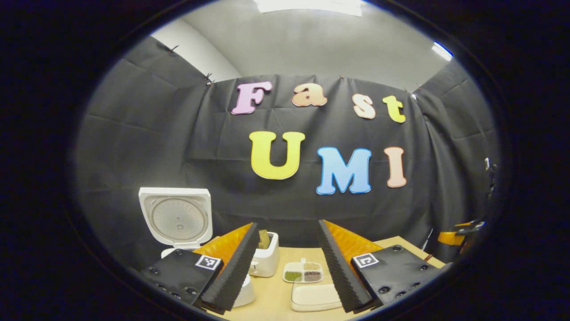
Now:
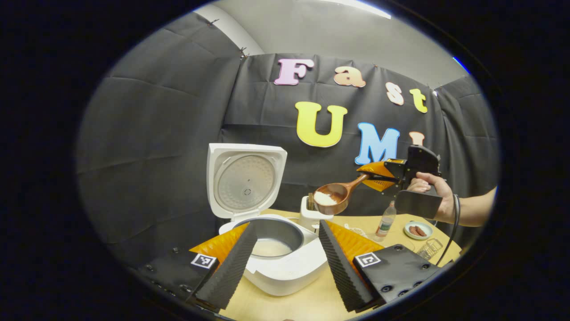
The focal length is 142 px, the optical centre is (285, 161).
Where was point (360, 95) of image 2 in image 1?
[321, 115]
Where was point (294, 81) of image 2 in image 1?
[250, 109]
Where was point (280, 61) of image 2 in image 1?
[239, 87]
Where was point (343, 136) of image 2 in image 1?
[301, 165]
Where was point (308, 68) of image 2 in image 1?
[265, 92]
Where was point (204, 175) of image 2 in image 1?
hidden
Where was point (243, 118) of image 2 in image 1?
[202, 153]
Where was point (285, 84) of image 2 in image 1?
[242, 113]
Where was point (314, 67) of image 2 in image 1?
[272, 90]
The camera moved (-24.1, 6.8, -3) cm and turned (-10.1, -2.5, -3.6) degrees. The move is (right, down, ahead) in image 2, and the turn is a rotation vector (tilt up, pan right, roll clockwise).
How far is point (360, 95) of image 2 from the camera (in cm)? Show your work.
In image 1: (321, 115)
Lens distortion: too large to triangulate
Depth by eye ≈ 81.3 cm
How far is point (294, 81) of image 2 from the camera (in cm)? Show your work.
In image 1: (250, 109)
Lens distortion: too large to triangulate
Depth by eye ≈ 88.9 cm
